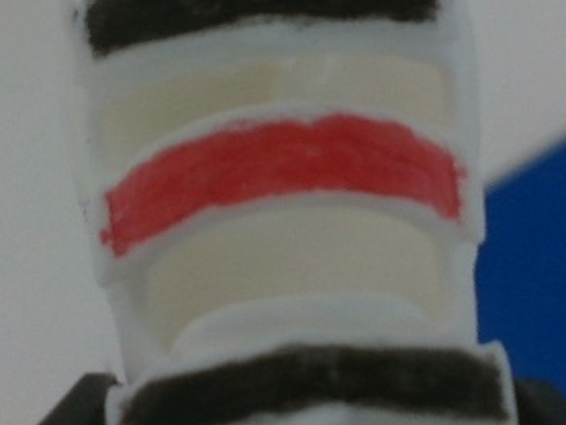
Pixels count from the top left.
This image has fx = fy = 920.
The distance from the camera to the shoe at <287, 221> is 11 centimetres.
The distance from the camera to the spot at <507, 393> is 11 centimetres.
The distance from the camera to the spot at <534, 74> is 22 centimetres.
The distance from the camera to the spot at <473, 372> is 10 centimetres.
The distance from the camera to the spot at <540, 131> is 23 centimetres.
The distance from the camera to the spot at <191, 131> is 11 centimetres.
